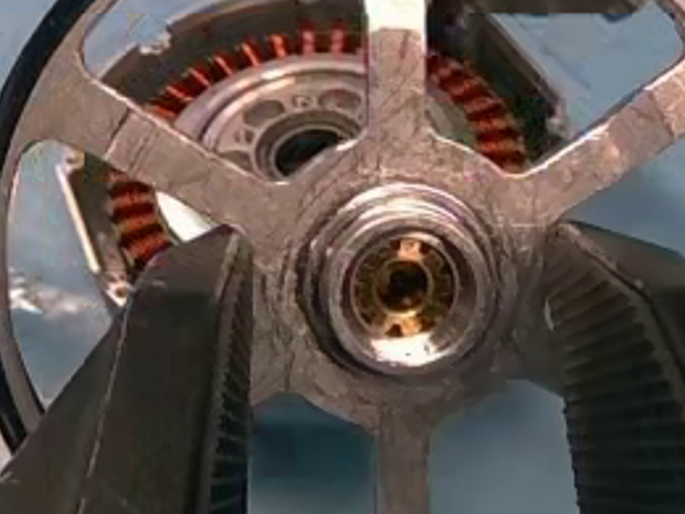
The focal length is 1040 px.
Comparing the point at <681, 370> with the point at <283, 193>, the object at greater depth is the point at <283, 193>.
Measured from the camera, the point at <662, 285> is 8 cm away.
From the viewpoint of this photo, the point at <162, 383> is 7 cm away.
